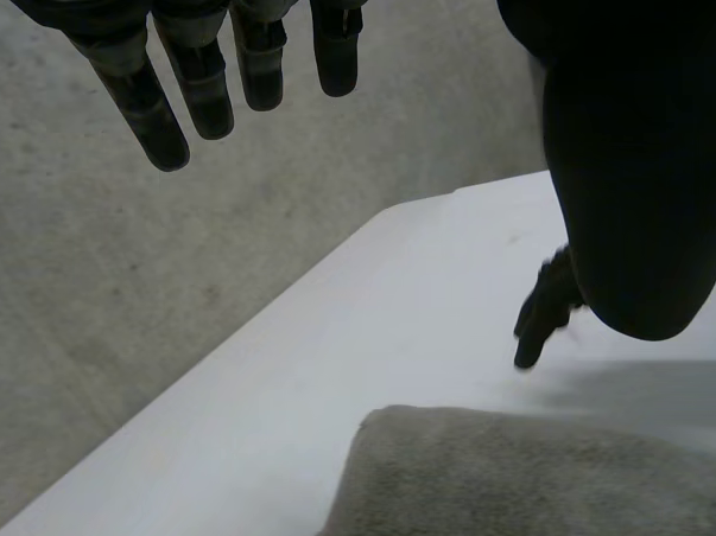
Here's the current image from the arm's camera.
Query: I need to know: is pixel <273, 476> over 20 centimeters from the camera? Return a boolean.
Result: true
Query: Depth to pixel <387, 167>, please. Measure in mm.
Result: 1020
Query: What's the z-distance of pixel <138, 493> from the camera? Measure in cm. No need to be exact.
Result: 44
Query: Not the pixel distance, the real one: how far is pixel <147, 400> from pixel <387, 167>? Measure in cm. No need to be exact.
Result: 66
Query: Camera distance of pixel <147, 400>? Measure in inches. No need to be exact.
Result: 25
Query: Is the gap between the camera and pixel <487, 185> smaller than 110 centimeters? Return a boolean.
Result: true
